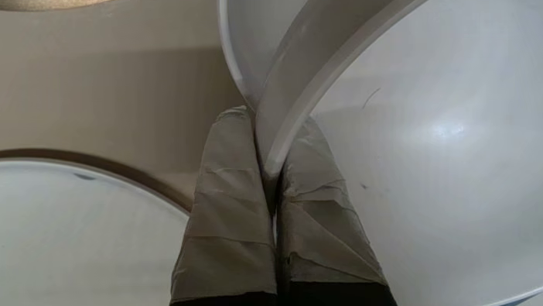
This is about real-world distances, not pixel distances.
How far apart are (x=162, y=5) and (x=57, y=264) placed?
0.153 m

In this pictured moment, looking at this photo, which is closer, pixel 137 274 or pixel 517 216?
pixel 517 216

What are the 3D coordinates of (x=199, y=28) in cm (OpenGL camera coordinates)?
(-3.4, 5.7, -22.9)

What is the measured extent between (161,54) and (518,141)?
15.1 centimetres

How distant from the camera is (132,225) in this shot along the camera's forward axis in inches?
10.27

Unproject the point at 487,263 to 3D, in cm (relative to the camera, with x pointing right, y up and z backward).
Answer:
(7.8, -4.1, -19.6)

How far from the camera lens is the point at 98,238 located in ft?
0.865

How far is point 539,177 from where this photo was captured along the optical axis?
7.41 inches

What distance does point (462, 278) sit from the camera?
19.6cm

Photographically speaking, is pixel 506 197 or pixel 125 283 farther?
pixel 125 283

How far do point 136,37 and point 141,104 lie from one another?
3.2cm

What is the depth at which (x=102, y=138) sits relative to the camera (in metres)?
0.244

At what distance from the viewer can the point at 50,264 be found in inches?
10.57

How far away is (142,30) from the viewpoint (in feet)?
0.744

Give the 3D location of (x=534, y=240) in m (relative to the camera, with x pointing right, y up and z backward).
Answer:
(0.093, -0.032, -0.193)

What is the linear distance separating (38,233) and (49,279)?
0.098 feet

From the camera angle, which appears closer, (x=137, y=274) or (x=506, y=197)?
(x=506, y=197)

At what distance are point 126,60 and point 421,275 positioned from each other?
0.156 metres

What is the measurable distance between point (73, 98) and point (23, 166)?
1.75 inches

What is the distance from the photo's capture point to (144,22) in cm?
22.6

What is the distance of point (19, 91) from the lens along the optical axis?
0.231 meters
